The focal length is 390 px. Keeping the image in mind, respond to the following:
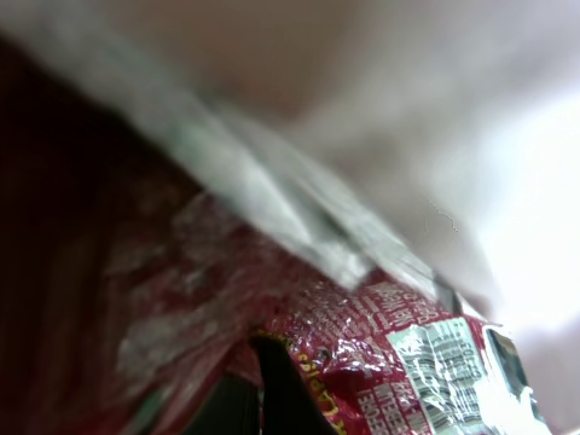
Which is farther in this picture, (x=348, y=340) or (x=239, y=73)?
(x=348, y=340)

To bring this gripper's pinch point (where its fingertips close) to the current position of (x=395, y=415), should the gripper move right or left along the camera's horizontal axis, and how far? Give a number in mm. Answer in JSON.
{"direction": "right", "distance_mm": 32}

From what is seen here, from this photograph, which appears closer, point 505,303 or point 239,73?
point 239,73

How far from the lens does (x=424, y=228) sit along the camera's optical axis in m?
0.08

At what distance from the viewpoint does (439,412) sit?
3.58 inches

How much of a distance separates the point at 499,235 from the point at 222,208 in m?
0.06

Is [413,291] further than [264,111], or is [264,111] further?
[413,291]

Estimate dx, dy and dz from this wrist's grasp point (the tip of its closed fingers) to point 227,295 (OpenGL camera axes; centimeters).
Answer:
(-0.5, 1.7, 1.1)

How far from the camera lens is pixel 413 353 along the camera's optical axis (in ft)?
0.30

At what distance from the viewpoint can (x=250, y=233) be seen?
0.08 m

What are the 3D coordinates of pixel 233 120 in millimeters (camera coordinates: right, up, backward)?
(-9, 16, -64)

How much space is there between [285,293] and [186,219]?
27 mm

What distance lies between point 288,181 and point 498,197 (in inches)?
1.54

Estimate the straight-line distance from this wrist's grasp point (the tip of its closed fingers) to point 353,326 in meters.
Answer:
0.03

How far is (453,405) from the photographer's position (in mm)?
91

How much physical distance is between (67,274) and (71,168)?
0.02 meters

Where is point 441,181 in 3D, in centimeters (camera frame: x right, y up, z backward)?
(2.7, 0.6, -7.3)

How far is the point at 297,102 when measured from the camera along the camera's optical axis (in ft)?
0.20

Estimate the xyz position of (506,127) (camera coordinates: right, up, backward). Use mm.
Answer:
(35, 15, -66)

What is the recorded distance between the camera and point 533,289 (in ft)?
0.30

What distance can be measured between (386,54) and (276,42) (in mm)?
16

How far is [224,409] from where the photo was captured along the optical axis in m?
0.06

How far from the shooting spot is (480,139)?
6.8 centimetres
